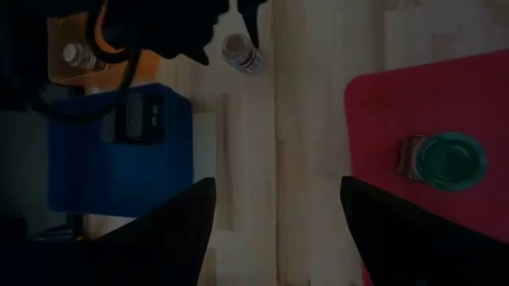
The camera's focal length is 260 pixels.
The distance from the fingertips to the green lid is 164 mm.
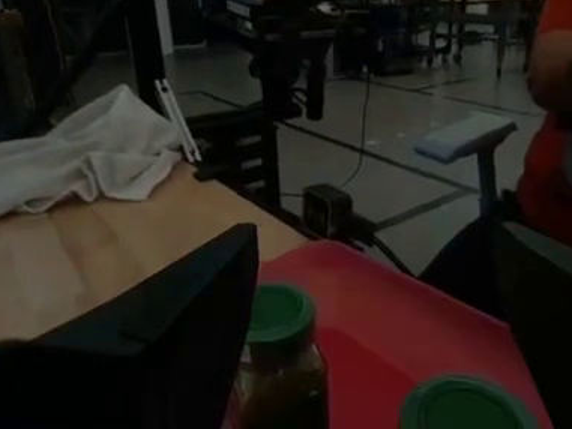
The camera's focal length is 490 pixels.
The distance from the fingertips to the green-lidded jar at (281,375) is 134 mm.
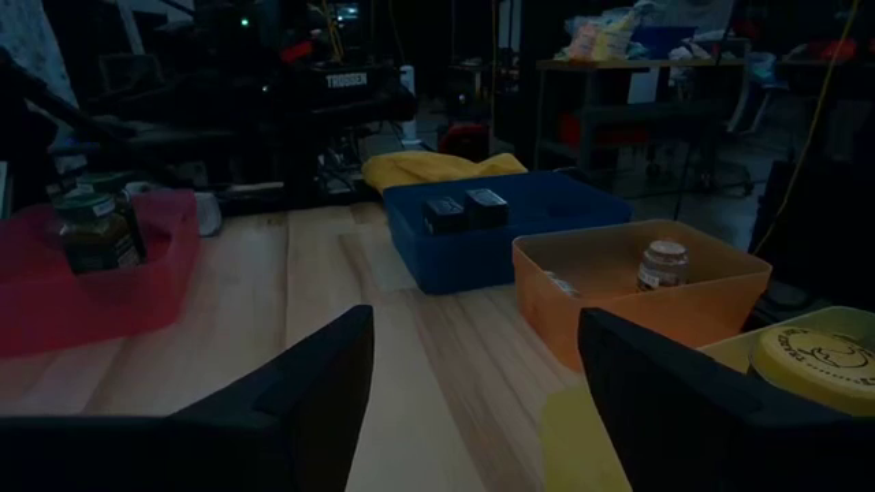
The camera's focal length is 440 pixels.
The distance from the fingertips to the small jar at (663,268) is 354 mm.
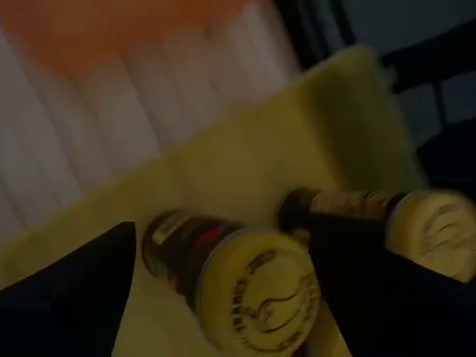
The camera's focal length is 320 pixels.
The distance from the fingertips to the lid at (435,236) is 115 mm.
